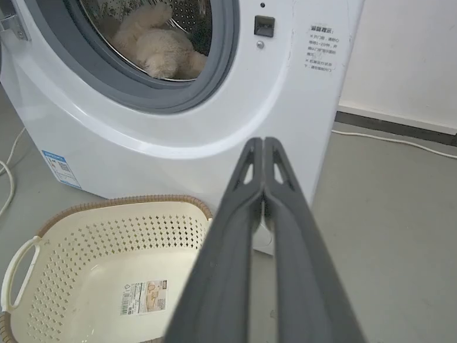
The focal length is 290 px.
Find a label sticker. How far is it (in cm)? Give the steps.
Pixel: (144, 295)
Edges: (122, 298), (166, 296)
Apparent size = sqrt((166 - 122)^2 + (298 - 296)^2) = 44 px
Real size: about 8.8 cm
Depth = focal length * real size / apparent size = 290 * 8.8 / 44 = 58.0 cm
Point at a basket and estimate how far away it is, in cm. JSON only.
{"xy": [118, 245], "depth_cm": 61.7}
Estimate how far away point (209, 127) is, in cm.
46.8
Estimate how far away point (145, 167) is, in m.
0.567
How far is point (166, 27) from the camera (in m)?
0.636
